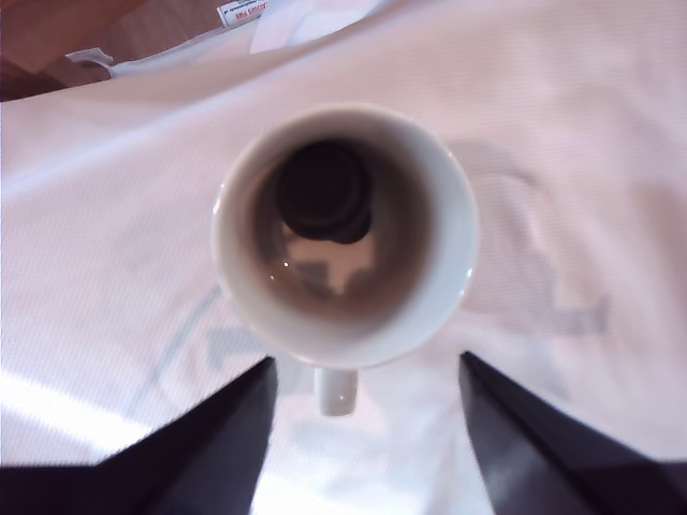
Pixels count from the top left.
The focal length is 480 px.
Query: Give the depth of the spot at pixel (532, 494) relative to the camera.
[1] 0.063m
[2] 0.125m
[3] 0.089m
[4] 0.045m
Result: 3
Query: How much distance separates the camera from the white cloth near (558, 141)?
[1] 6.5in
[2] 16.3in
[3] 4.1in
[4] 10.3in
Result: 4
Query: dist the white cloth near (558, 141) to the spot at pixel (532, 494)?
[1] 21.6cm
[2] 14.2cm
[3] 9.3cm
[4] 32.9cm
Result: 1
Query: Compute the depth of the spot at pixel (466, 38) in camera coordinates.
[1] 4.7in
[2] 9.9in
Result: 2
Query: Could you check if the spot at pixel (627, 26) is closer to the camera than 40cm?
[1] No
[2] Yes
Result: 2
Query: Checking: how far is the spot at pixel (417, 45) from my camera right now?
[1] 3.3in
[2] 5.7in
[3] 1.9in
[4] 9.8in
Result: 4
